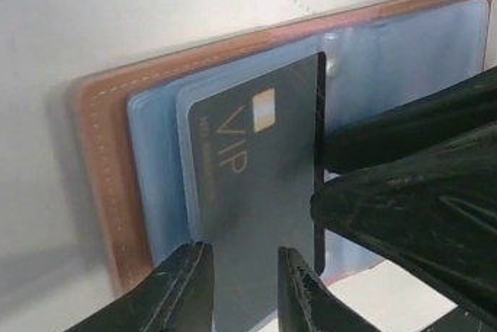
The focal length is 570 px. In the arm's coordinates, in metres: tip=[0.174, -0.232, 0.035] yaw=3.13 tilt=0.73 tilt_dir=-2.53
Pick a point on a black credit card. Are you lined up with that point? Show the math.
Black credit card: pixel (256, 133)
Spot straight below the gripper: (205, 220)
Gap right in the picture: about 0.018 m
Gap up in the picture: about 0.022 m
Picture right, in the arm's axes = (cos(yaw), sin(yaw)) = (cos(3.13), sin(3.13)) = (-1.000, 0.012)
Picture up, in the arm's axes = (-sin(yaw), cos(yaw)) = (-0.012, -1.000)
Move = gap right * picture right + gap up * picture up = 0.018 * (-1.000, 0.012) + 0.022 * (-0.012, -1.000) = (-0.018, -0.022) m
Goal = tip + move = (0.174, -0.232) + (-0.018, -0.022) = (0.156, -0.254) m
Length of the move = sqrt((-0.018)^2 + (-0.022)^2) = 0.028 m
Lined up (within 0.02 m)? 0.028 >= 0.02, so no
